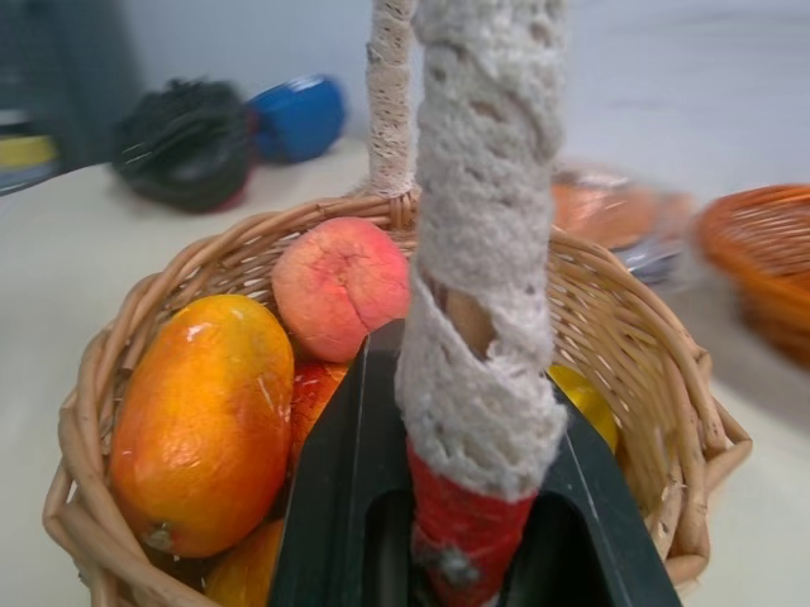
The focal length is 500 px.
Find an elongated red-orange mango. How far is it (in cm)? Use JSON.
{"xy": [203, 423], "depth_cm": 15.3}
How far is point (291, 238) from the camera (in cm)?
25.0
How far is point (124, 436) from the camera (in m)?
0.15
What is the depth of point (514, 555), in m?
0.06
